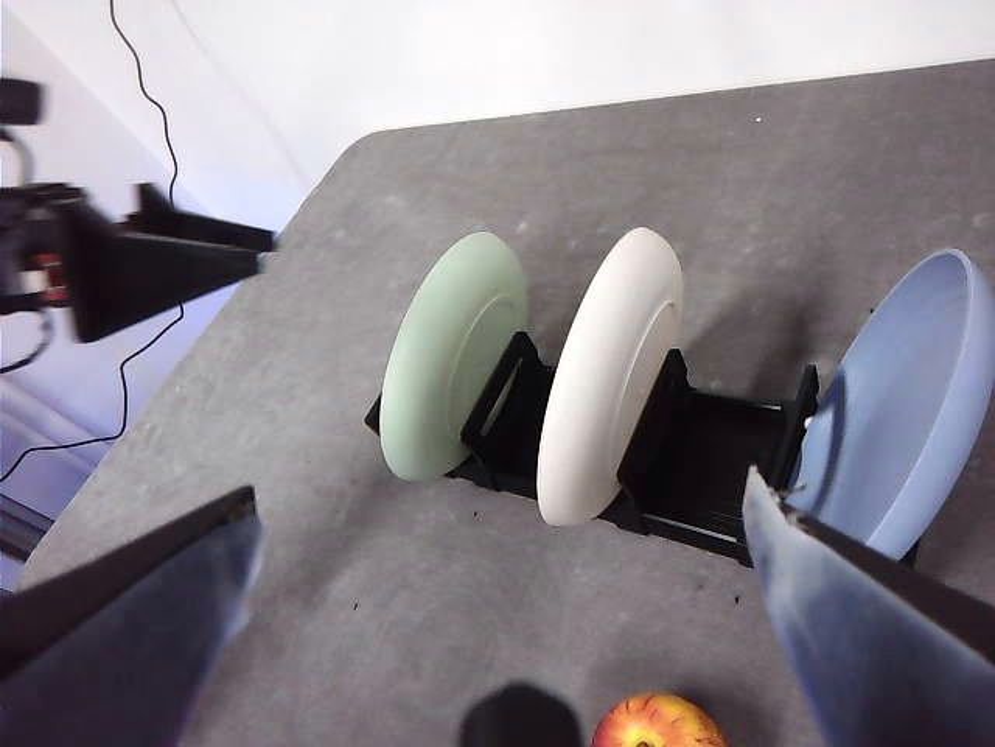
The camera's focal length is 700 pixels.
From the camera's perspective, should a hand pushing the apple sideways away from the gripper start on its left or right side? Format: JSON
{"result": "left"}
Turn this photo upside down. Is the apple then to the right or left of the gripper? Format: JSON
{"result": "left"}
